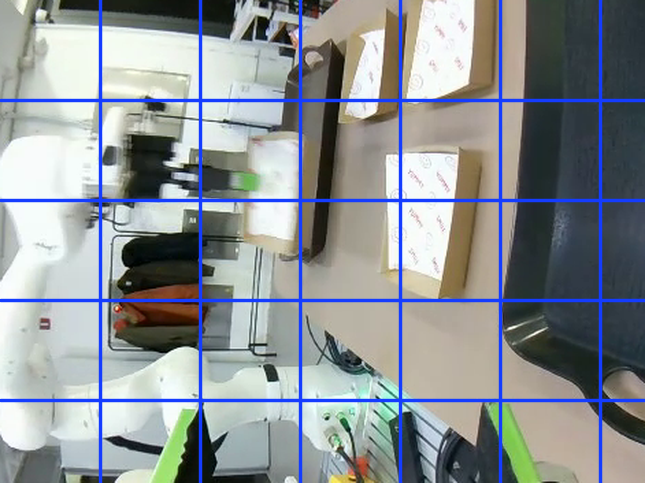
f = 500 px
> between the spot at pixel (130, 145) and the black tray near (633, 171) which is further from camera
spot at pixel (130, 145)
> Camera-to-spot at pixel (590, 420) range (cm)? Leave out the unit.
29.9
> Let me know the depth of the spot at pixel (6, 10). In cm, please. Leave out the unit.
302.5
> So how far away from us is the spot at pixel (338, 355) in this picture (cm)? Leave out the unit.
99.7
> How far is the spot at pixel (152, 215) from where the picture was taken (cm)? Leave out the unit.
416.2
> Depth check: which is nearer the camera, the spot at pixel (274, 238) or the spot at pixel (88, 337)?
spot at pixel (274, 238)
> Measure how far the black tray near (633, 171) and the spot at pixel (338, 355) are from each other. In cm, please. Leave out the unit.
78.9
